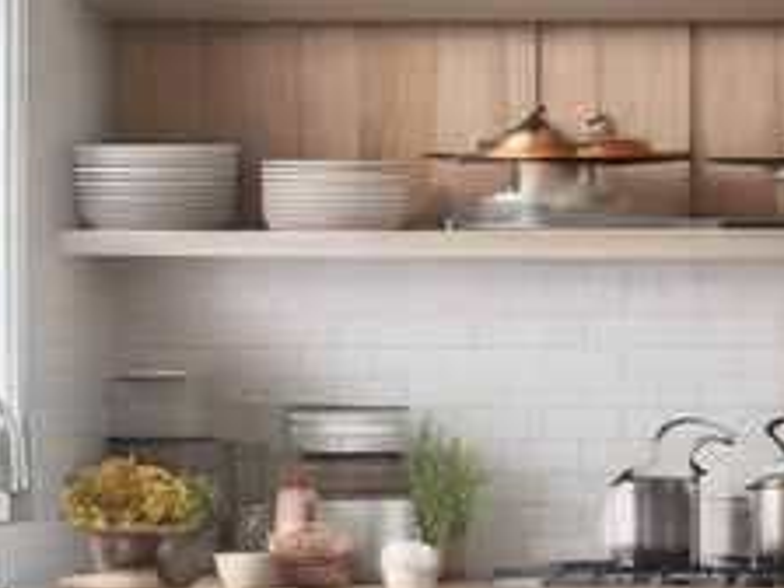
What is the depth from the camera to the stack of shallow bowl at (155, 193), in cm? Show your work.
Opposite edges: (73, 186), (240, 186)
Physical span across the line of sight ≈ 35.4 cm
Span in the image = 240 - 73 = 167 px
Focal length ≈ 2780 px
Distance = focal length * physical span / span in the image = 2780 * 35.4 / 167 = 589.3 cm
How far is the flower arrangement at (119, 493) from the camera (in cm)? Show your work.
Opposite edges: (60, 495), (194, 497)
Physical span across the line of sight ≈ 27.4 cm
Span in the image = sqrt((194 - 60)^2 + (497 - 495)^2) = 134 px
Distance = focal length * physical span / span in the image = 2780 * 27.4 / 134 = 568.4 cm
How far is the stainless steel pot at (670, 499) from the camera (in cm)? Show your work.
Opposite edges: (686, 415), (637, 572)
Physical span across the line of sight ≈ 34.4 cm
Span in the image = sqrt((686 - 637)^2 + (572 - 415)^2) = 164 px
Distance = focal length * physical span / span in the image = 2780 * 34.4 / 164 = 583.1 cm
